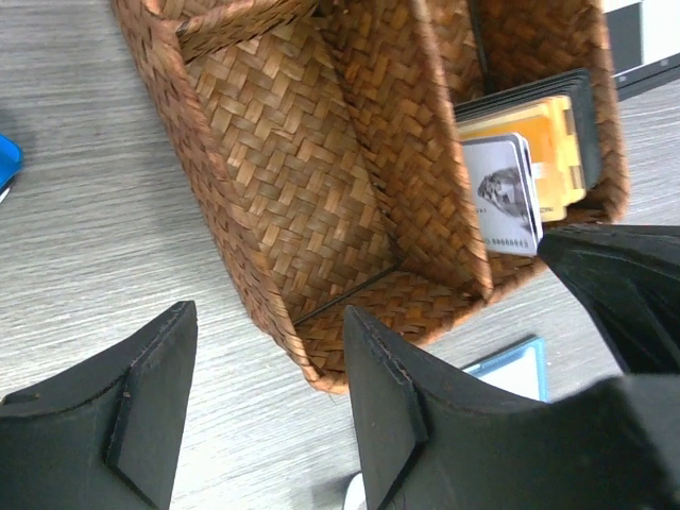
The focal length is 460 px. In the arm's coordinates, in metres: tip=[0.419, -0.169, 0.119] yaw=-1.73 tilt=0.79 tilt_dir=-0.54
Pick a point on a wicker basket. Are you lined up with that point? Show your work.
Wicker basket: at (303, 98)
Going straight down, the gripper lands at: (203, 263)
Offset right in the image: about 0.054 m
Offset up in the image: about 0.087 m
Image right, in the arm's axes = (cos(yaw), sin(yaw)) = (cos(-1.73), sin(-1.73)) = (-0.159, -0.987)
Image up, in the arm's axes = (-sin(yaw), cos(yaw)) = (0.987, -0.159)
Move = offset right * image right + offset up * image up = 0.054 * (-0.159, -0.987) + 0.087 * (0.987, -0.159) = (0.077, -0.067) m
Target = tip + move = (0.419, -0.169) + (0.077, -0.067) = (0.496, -0.236) m
Length of the move = sqrt(0.077^2 + (-0.067)^2) = 0.102 m
Lined up (within 0.02 m)? 0.102 >= 0.02, so no
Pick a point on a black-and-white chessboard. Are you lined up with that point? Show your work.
Black-and-white chessboard: at (668, 32)
Going straight down, the gripper lands at: (203, 263)
Offset right in the image: about 0.276 m
Offset up in the image: about 0.132 m
Image right, in the arm's axes = (cos(yaw), sin(yaw)) = (cos(-1.73), sin(-1.73)) = (-0.159, -0.987)
Image up, in the arm's axes = (-sin(yaw), cos(yaw)) = (0.987, -0.159)
Move = offset right * image right + offset up * image up = 0.276 * (-0.159, -0.987) + 0.132 * (0.987, -0.159) = (0.086, -0.293) m
Target = tip + move = (0.419, -0.169) + (0.086, -0.293) = (0.505, -0.462) m
Length of the move = sqrt(0.086^2 + (-0.293)^2) = 0.305 m
Lined up (within 0.02 m)? 0.305 >= 0.02, so no
